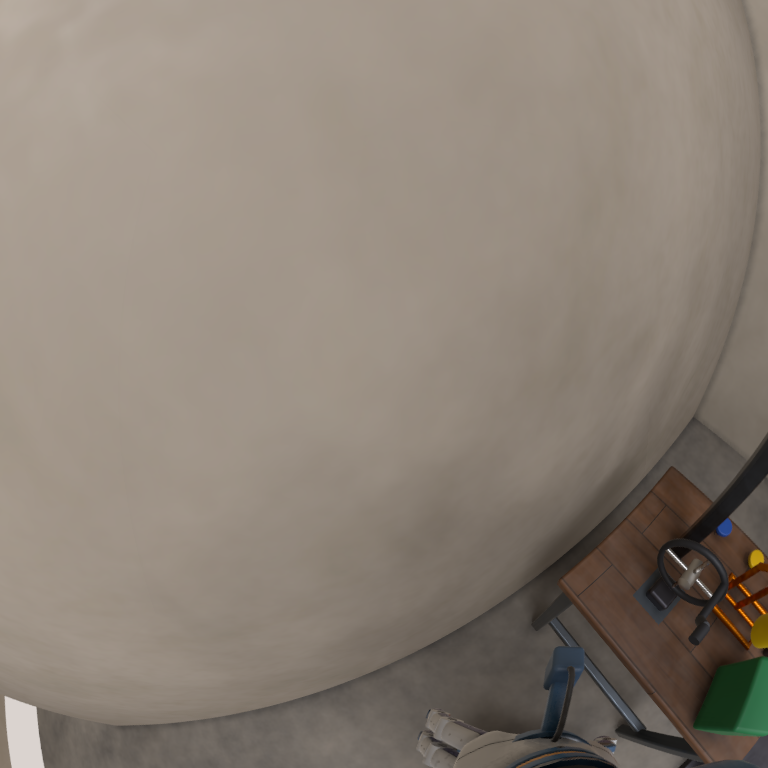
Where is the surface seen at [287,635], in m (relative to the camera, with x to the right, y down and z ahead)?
(-0.192, 0.501, 0.526)

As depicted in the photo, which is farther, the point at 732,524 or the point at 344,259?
the point at 732,524

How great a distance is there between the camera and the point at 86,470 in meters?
0.203

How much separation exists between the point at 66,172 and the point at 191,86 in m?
0.090

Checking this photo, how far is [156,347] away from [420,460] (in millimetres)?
290

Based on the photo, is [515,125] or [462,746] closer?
[462,746]

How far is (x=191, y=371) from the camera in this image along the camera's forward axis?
8.38 inches

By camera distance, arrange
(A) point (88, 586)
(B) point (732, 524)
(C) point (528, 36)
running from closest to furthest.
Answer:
1. (C) point (528, 36)
2. (A) point (88, 586)
3. (B) point (732, 524)

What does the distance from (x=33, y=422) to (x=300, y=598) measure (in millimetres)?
445

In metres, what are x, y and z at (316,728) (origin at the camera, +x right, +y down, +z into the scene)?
(-0.305, 1.557, 0.939)

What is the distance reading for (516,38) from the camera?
0.160 meters

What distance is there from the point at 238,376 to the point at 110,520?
213 mm

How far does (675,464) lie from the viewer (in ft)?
4.631

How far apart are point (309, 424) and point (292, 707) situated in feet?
5.588

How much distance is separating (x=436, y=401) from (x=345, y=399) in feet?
0.324

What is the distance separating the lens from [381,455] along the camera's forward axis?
34.2 centimetres

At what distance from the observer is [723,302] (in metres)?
0.806

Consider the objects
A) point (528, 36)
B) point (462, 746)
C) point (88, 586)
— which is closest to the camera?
point (462, 746)

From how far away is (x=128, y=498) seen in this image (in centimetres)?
23.6

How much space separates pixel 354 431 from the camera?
0.309 meters

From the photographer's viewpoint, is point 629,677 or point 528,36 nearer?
point 528,36

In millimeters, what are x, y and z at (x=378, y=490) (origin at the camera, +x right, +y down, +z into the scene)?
(-6, 121, 373)

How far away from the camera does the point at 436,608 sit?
2.640 ft
